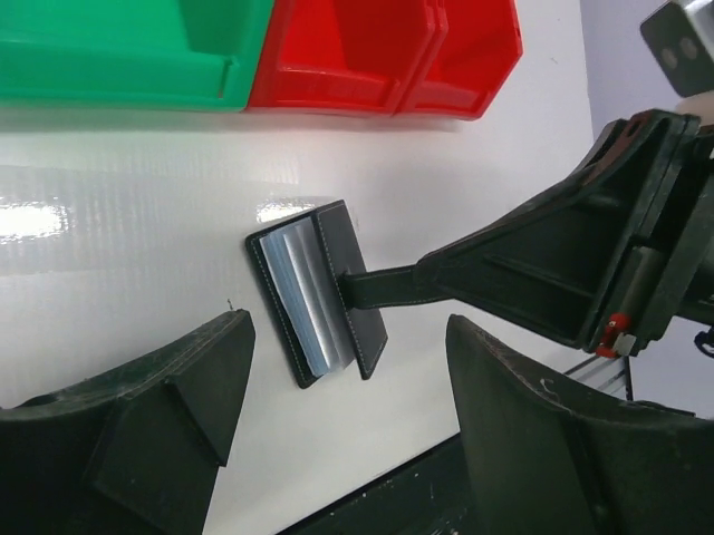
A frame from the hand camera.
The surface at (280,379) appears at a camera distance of 27.5 cm.
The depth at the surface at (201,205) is 24.9 cm.
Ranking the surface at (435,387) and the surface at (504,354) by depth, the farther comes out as the surface at (435,387).
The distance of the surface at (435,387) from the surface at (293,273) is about 18.2 cm.
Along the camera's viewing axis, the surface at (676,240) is 15.7 cm out.
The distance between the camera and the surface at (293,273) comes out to 26.7 cm.
